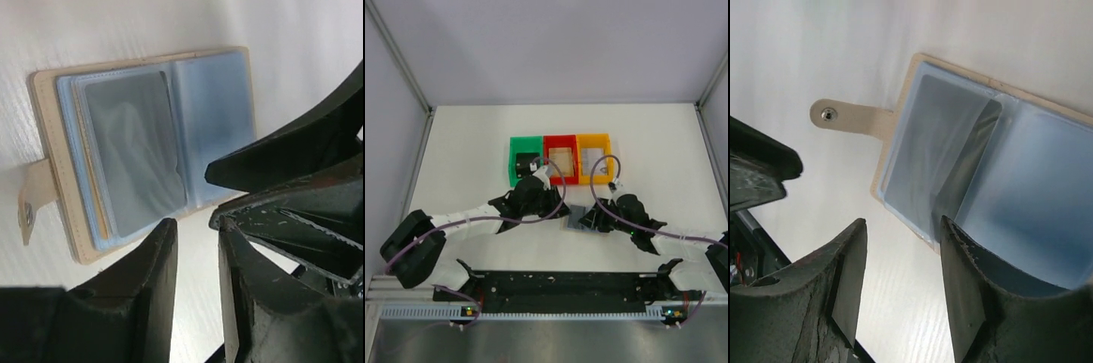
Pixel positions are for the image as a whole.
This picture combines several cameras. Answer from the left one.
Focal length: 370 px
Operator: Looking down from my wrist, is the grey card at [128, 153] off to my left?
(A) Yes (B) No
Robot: A
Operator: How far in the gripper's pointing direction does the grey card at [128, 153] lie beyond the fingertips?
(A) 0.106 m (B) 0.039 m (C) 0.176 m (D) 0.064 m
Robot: D
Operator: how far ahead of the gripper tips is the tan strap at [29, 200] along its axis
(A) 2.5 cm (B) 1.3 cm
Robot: A
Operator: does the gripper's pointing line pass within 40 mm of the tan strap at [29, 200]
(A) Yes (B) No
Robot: B
